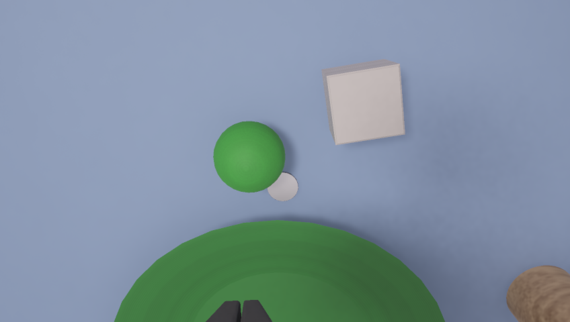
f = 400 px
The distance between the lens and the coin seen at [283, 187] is 24.7 centimetres.
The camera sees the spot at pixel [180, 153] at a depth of 24.3 centimetres.
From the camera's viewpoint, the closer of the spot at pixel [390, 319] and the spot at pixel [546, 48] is the spot at pixel [546, 48].
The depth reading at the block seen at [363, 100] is 19.6 centimetres.
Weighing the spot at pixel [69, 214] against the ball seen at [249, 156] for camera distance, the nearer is the ball seen at [249, 156].
